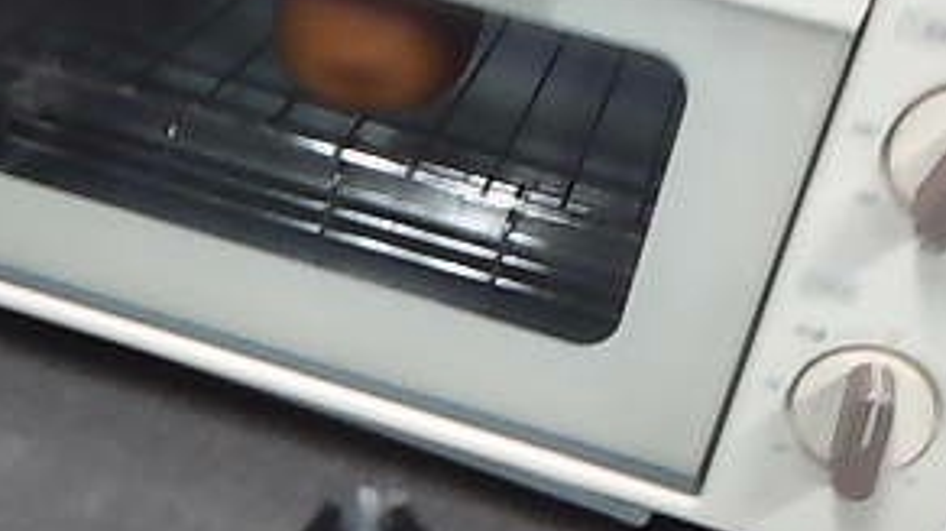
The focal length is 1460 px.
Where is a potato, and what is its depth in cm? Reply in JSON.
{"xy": [367, 43], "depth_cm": 37.7}
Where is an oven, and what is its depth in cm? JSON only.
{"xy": [289, 296], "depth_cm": 41.7}
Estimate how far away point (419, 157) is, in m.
0.387
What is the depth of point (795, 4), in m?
0.340
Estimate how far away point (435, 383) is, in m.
0.416
